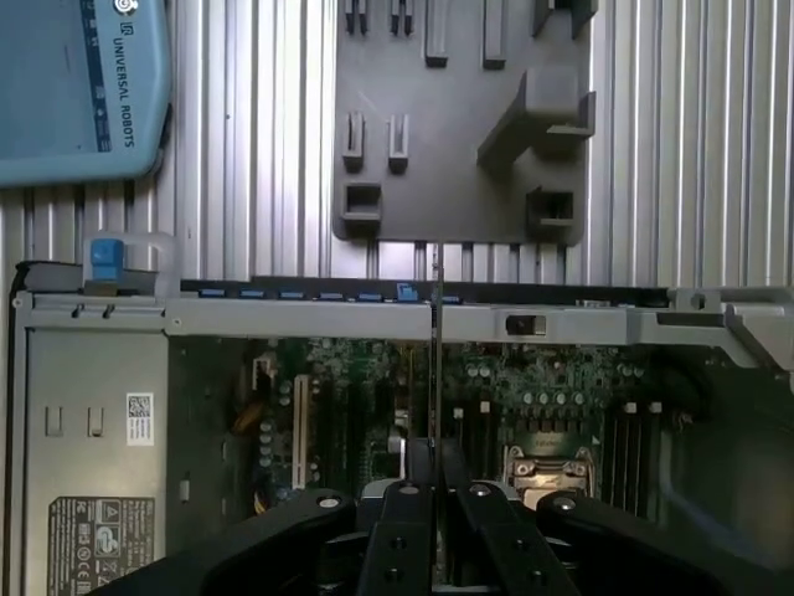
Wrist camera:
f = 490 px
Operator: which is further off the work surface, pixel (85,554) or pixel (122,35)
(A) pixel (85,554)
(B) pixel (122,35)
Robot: A
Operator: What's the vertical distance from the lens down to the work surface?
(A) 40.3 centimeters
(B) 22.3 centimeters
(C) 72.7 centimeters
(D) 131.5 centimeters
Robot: A
